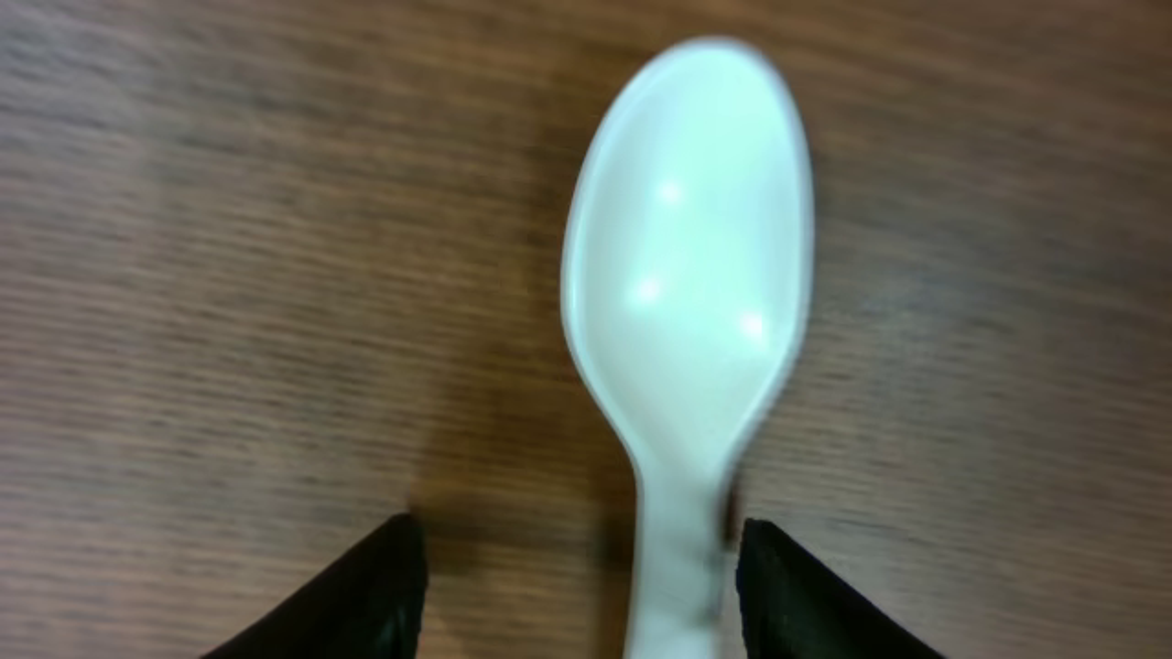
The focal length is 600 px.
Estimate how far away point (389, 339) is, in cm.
9.3
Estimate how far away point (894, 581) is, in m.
0.11
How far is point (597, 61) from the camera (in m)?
0.09
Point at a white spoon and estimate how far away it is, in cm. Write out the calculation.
Location: (689, 235)
Edges: (570, 348), (797, 348)
Apparent size = 797 − 570 = 227 px
Real size ≈ 3.6 cm
Depth = focal length × real size / apparent size = 600 × 3.6 / 227 = 9.5 cm
